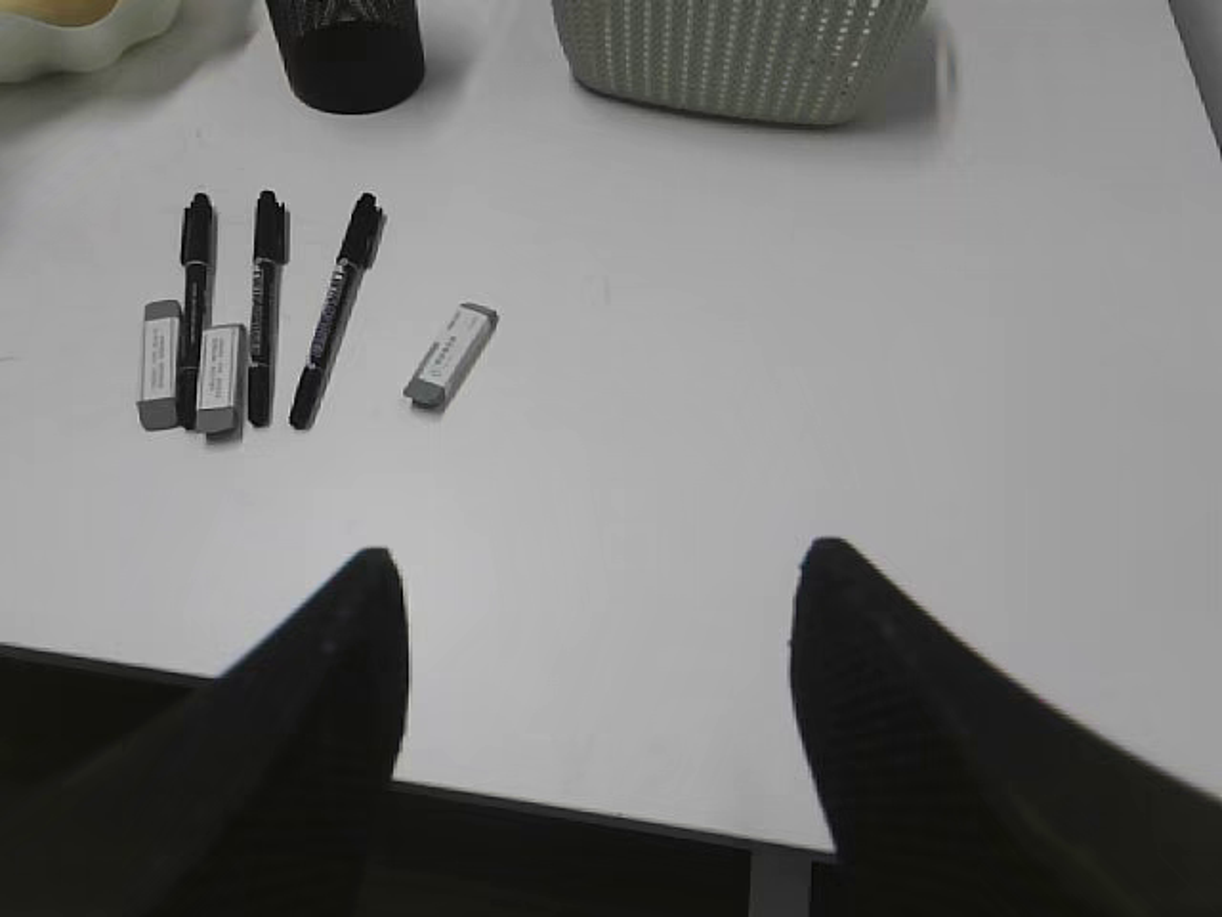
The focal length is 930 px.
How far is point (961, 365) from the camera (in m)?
0.42
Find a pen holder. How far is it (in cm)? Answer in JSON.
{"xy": [348, 46], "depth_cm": 48.3}
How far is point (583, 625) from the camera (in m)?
0.35
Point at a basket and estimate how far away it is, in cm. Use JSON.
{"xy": [745, 46], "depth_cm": 46.9}
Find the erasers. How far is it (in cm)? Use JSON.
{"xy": [453, 356], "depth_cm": 40.5}
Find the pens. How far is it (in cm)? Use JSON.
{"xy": [260, 308], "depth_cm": 42.2}
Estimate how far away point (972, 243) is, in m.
0.46
